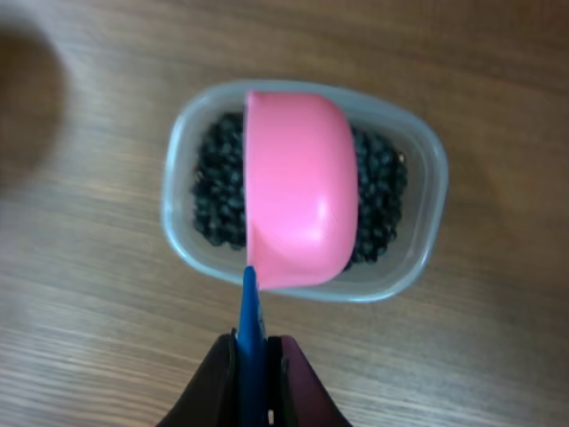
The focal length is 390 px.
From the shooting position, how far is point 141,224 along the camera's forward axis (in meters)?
0.300

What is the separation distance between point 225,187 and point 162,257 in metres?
0.101

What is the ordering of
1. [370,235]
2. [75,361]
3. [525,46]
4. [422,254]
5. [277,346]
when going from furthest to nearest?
1. [75,361]
2. [525,46]
3. [370,235]
4. [422,254]
5. [277,346]

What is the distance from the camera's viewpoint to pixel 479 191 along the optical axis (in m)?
0.297

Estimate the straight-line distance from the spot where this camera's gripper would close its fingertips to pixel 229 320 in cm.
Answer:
22.8

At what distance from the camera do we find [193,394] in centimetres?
6.3

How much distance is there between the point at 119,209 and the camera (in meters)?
0.298

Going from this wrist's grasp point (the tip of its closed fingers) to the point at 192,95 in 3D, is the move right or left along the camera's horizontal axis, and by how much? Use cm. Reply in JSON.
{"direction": "left", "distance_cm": 6.2}

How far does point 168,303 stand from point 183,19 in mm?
220

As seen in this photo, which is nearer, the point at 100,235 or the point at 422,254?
the point at 422,254

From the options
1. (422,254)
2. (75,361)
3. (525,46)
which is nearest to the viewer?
(422,254)

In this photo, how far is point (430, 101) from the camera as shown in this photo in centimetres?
28.7

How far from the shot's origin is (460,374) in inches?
12.63

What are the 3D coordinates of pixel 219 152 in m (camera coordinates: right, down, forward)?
(-0.041, -0.038, 0.238)

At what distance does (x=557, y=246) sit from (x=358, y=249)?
16.5 centimetres

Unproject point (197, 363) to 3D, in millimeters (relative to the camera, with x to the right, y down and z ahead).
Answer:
(-74, 126, 319)

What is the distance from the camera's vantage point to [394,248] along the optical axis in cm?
25.0

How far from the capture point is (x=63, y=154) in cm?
29.1

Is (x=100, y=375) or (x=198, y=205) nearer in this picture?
(x=198, y=205)

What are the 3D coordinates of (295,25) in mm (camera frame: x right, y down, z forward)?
(8, -136, 277)

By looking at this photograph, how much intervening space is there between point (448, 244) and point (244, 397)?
265 mm

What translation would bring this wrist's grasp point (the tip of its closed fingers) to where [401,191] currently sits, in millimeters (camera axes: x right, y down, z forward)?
(82, -49, 161)

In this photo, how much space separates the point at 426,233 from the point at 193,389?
0.636 feet

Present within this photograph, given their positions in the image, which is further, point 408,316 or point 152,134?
point 408,316

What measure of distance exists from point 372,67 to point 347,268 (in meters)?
0.146

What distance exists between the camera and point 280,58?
0.921ft

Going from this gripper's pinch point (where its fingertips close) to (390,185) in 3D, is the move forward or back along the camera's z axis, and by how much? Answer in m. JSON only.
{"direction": "forward", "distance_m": 0.160}
